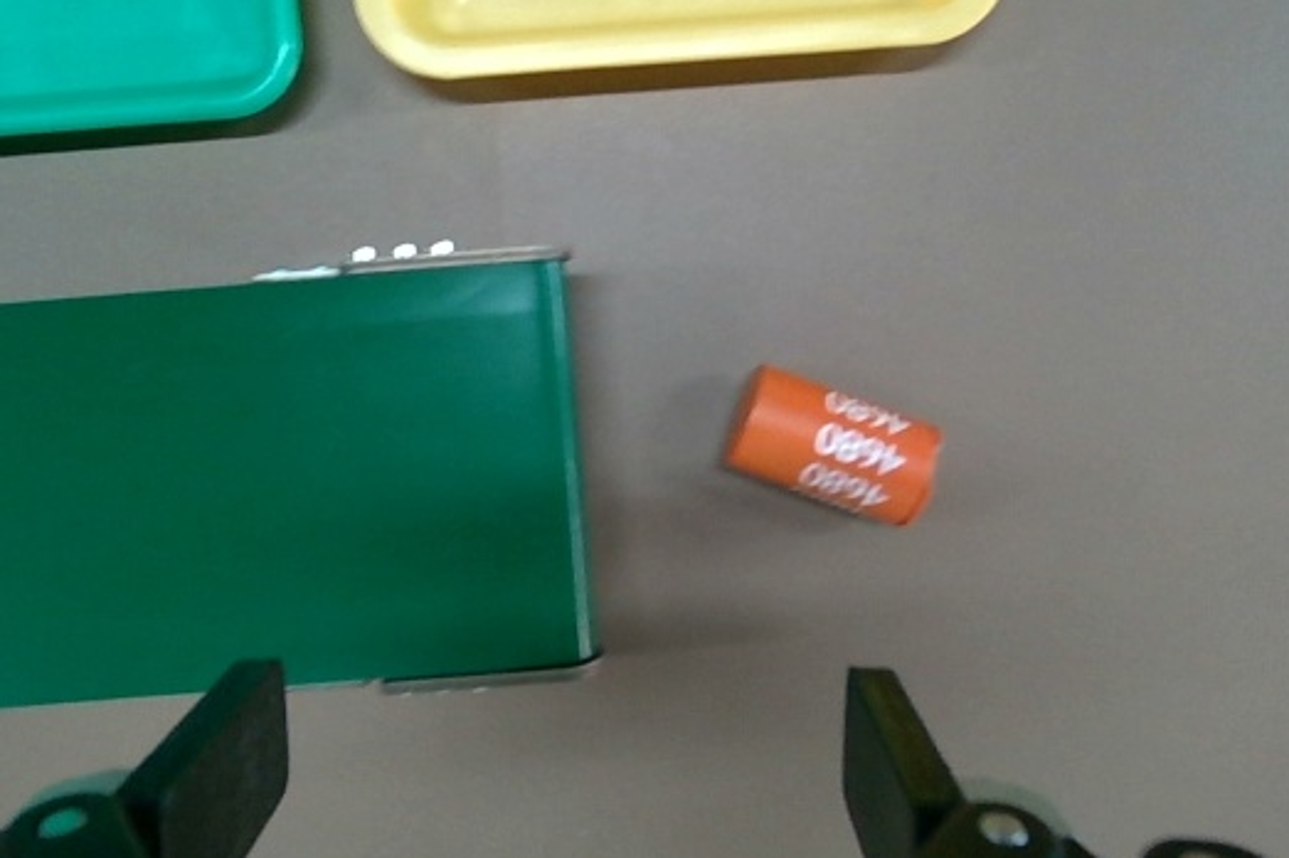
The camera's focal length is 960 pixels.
Along its longest axis, how long is the orange cylinder at 804,437? Answer: 8.3 cm
Estimate the orange cylinder at 804,437's real width, not how big it looks in the image. Answer: 4.4 cm
What distance separates the orange cylinder at 804,437 from the camera? Answer: 37.7 cm
